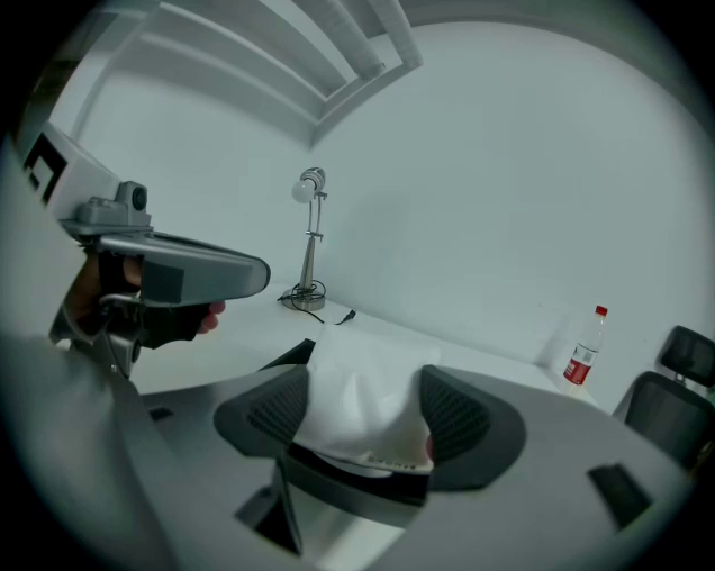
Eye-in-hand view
<question>Give me the range from the camera to the tissue pack at (360,383). Use centimeters. Just the number.</question>
<answer>8.8</answer>
<question>Straight-line distance, point (487,155) to the tissue pack at (360,383)? Use centimeters. Just the number.</question>
<answer>65.3</answer>
<question>For the log: distance between point (412,291) and point (415,175)? Use centimeters. Just the number.</question>
<answer>38.3</answer>
<question>Compare the depth of point (223,335) and point (415,175). Which is farther?</question>
<answer>point (415,175)</answer>
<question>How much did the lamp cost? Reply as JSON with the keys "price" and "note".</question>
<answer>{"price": null, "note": "I can't tell what the lamp cost from a photo."}</answer>
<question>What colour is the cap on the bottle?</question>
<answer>The bottle's cap is red.</answer>
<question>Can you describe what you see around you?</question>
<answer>I see a white work surface against pale walls, with a lamp near the corner and a bottle further to the right. A white, soft-looking packet is between my gripper's jaws, and another handheld gripper device is on the left. Part of a dark office chair is visible at the right edge.</answer>
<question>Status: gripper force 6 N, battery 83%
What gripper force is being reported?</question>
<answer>The reported gripper force is 6 N.</answer>
